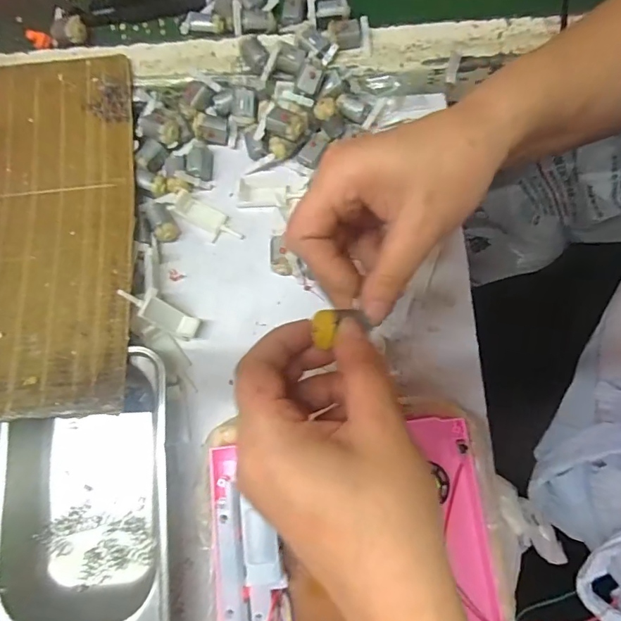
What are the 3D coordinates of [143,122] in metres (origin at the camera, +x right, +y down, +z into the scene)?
(-0.131, -0.147, 0.358)

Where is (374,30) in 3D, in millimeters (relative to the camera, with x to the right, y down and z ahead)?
(54, -236, 385)

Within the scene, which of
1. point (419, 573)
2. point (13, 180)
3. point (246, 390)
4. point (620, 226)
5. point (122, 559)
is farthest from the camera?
point (620, 226)

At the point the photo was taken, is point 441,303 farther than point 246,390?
Yes

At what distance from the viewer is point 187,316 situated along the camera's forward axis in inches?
13.35

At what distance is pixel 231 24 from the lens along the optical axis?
1.305 ft

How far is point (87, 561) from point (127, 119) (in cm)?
32.6

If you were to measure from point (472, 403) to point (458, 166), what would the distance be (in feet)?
0.603

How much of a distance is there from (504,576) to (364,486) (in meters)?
0.171

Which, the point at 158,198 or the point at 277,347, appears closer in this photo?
the point at 277,347

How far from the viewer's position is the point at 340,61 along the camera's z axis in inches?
15.05

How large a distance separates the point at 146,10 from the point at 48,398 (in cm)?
34.3

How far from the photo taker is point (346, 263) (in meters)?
0.232

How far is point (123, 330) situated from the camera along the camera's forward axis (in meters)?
0.310

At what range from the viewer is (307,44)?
367 mm

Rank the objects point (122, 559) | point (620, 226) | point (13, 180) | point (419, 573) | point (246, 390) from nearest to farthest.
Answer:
point (419, 573), point (246, 390), point (122, 559), point (13, 180), point (620, 226)

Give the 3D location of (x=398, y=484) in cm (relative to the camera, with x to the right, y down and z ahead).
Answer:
(3.4, 6.6, 17.4)

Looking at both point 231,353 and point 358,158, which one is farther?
point 231,353

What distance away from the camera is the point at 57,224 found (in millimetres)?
340

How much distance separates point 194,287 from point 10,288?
4.98 inches

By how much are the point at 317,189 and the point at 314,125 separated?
0.183 meters

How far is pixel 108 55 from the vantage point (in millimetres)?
382

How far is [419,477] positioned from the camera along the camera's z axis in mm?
179
